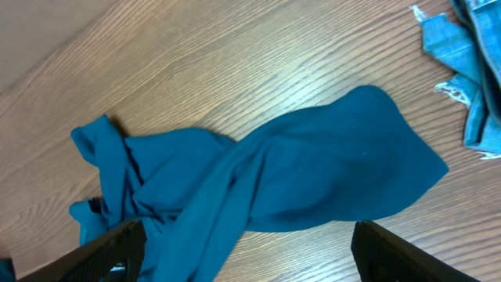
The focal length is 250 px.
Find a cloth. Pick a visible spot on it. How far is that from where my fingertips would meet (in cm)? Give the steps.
Where the fingertips would meet: pixel (247, 233), depth ≈ 9.5 cm
Cloth: pixel (337, 163), depth ≈ 33.8 cm
Ahead = object depth - fingertip depth = 33.8 - 9.5 = 24.3 cm
Right of the fingertips ≈ 11.8 cm
Down from the fingertips ≈ -0.4 cm
Distance = √(ahead² + right² + down²) = √(24.3² + 11.8² + (-0.4)²) = 27.0 cm
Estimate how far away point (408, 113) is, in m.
0.331
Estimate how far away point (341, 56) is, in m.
0.351
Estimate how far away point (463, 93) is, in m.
0.308
